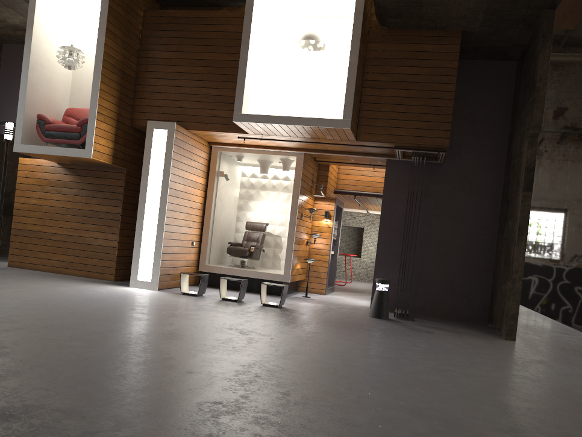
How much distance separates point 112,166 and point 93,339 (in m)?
5.87

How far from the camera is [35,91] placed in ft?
32.9

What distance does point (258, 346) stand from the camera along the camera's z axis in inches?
220

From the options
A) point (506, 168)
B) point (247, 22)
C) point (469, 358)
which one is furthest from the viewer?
point (506, 168)

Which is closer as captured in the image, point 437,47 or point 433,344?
point 433,344

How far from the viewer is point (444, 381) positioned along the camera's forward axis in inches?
194

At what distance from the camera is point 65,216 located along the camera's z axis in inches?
424

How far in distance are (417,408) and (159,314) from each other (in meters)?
4.11

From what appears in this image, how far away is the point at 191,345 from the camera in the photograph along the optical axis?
5294mm

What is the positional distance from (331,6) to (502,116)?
3.88 metres

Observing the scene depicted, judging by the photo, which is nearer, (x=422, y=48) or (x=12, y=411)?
(x=12, y=411)

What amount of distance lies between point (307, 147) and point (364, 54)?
2.11 meters

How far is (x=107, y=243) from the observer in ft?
34.5

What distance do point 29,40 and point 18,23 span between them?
2044 mm

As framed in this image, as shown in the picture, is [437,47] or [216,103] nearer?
[437,47]

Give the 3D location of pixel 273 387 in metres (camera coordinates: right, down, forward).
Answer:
(-0.13, 1.31, 4.08)

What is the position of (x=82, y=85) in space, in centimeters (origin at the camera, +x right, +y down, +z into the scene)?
(-419, -267, 1091)

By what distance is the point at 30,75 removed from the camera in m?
9.86

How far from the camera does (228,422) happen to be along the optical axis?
3.19 metres

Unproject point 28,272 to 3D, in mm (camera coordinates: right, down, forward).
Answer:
(-5090, 1054, 10328)

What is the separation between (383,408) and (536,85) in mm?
6335

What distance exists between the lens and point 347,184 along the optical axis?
14.0 meters

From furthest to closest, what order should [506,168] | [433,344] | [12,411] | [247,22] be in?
[506,168]
[247,22]
[433,344]
[12,411]
